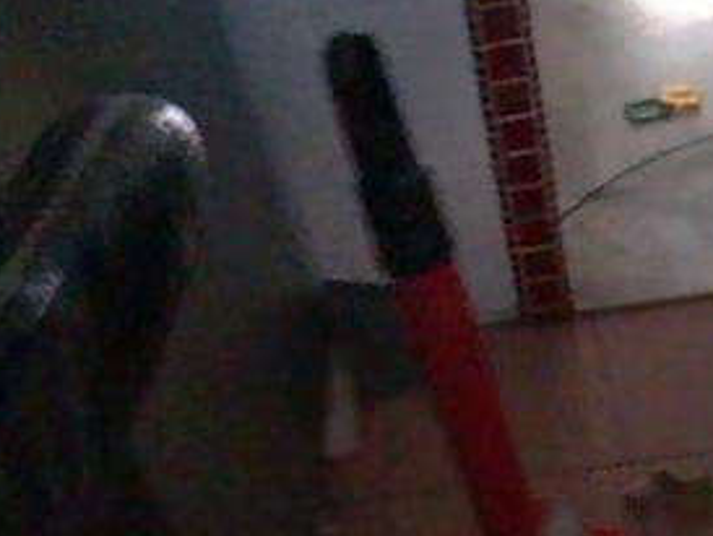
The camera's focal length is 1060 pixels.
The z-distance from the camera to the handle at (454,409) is 0.33 m.
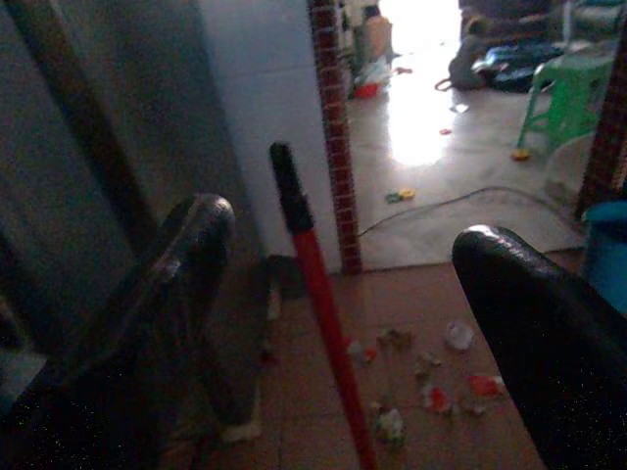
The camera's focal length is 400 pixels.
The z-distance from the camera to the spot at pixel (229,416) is 0.89 m.
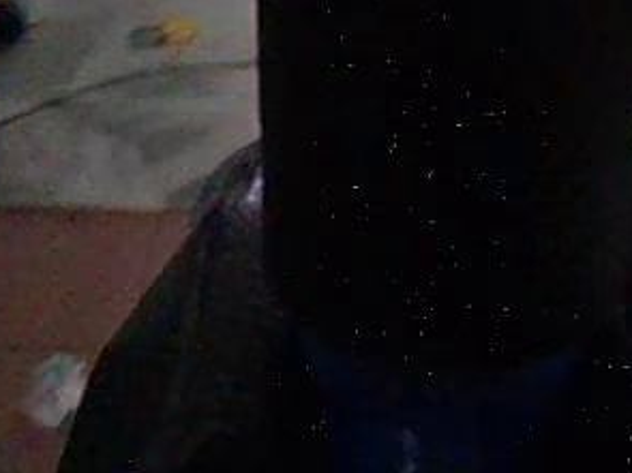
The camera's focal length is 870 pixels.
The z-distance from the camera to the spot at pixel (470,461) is 0.07 m.
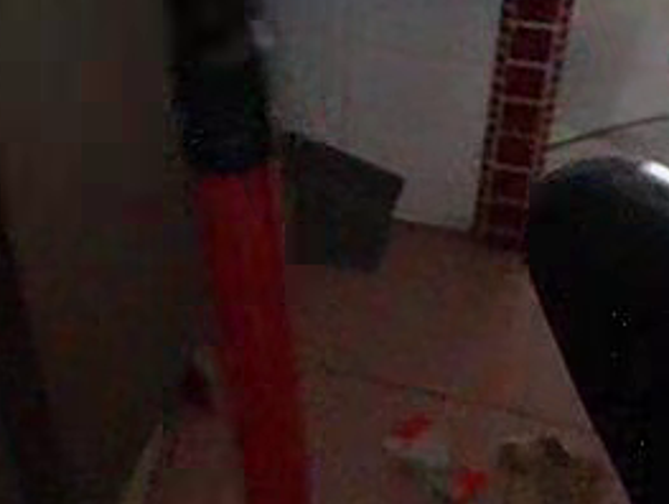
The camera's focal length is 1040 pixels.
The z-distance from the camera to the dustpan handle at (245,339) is 0.28 m.
